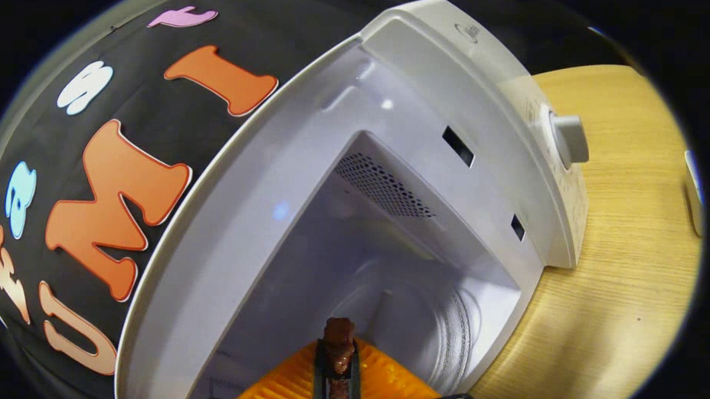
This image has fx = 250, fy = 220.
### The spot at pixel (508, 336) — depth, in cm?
15.0 cm

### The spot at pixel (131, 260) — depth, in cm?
33.3 cm

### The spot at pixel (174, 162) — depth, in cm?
40.3 cm

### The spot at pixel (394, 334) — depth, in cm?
21.6 cm

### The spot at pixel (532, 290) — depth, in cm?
16.0 cm

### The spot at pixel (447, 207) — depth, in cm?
10.6 cm

